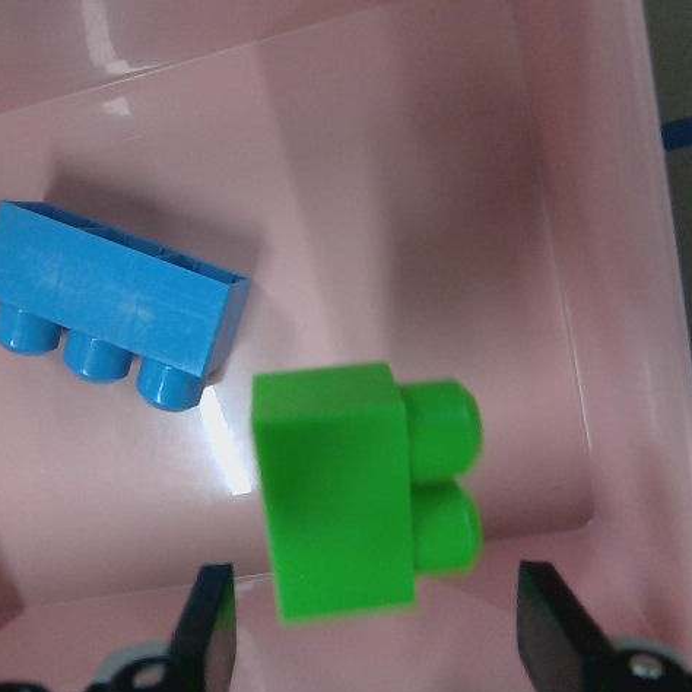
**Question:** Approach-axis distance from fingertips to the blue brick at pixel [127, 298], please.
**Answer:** 10.3 centimetres along the approach axis.

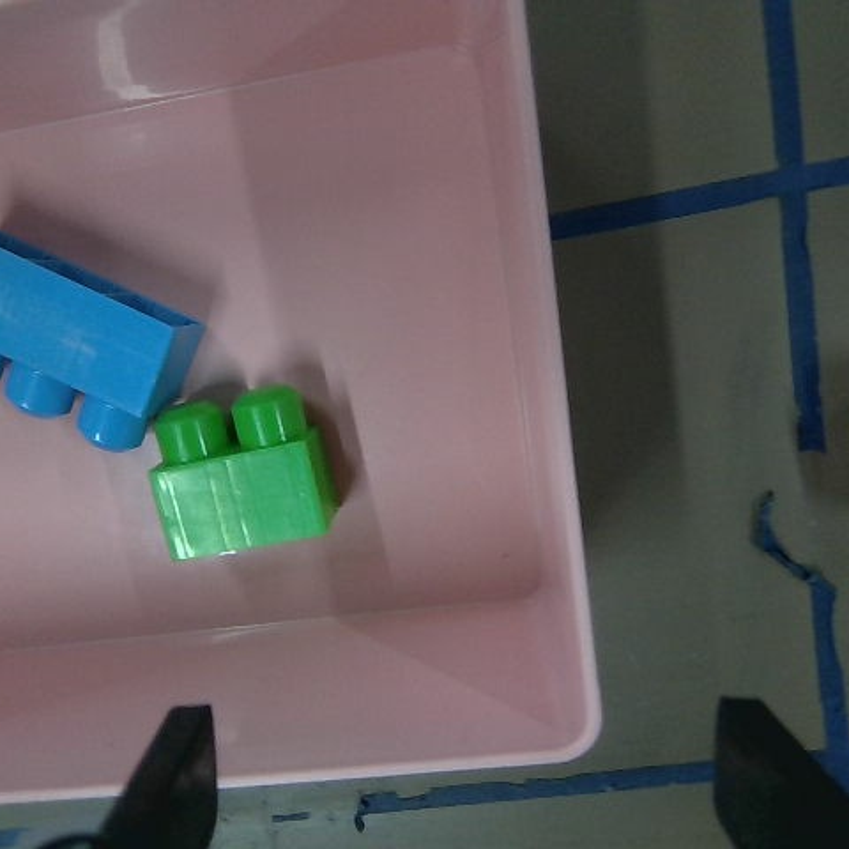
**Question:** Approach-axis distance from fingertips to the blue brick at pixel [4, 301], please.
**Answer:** 15.5 centimetres along the approach axis.

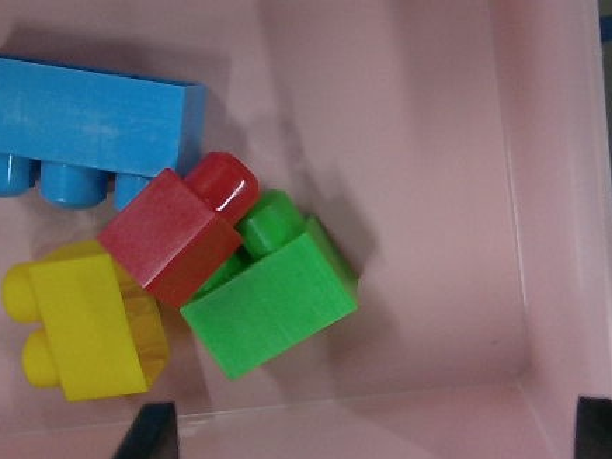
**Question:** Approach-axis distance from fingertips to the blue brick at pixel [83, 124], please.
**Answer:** 10.3 centimetres along the approach axis.

